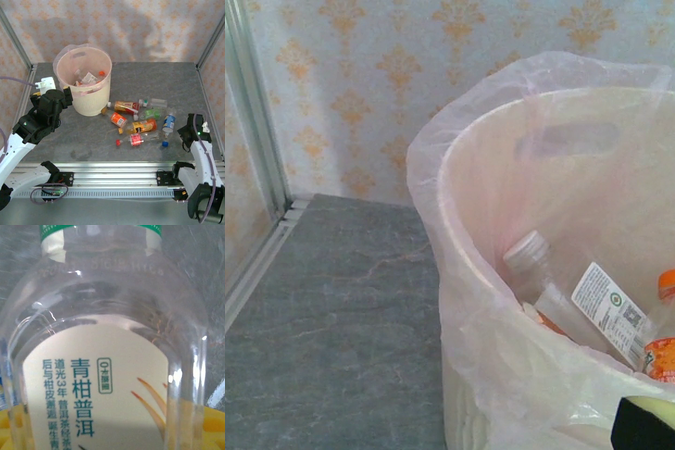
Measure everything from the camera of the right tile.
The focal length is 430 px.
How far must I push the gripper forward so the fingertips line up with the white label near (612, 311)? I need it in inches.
9 inches
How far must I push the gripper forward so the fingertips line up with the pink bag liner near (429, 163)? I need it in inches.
7 inches
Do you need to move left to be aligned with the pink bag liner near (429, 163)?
Nope
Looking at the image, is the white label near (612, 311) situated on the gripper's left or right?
Right
